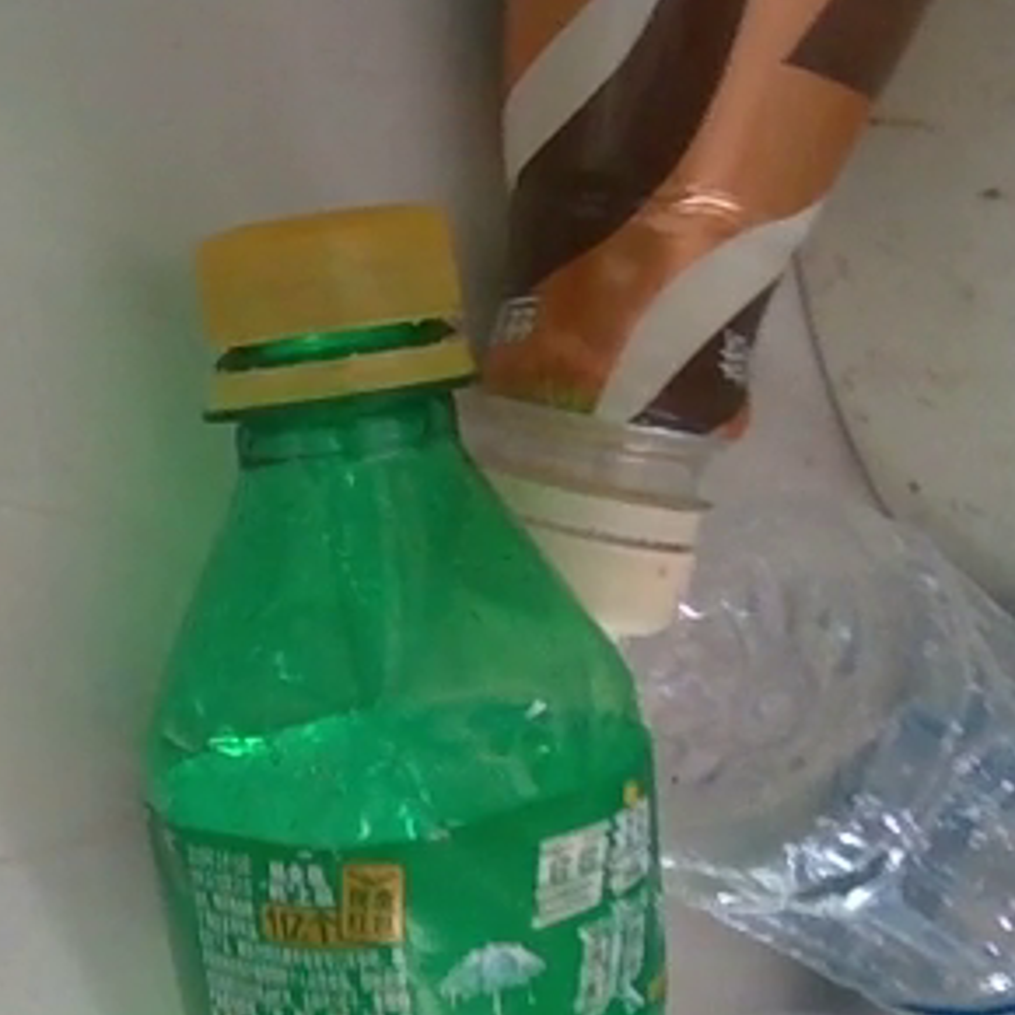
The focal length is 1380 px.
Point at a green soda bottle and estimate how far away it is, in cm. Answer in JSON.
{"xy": [400, 764], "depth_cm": 14.6}
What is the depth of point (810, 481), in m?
0.25
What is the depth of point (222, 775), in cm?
15.3
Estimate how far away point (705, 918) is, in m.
0.25
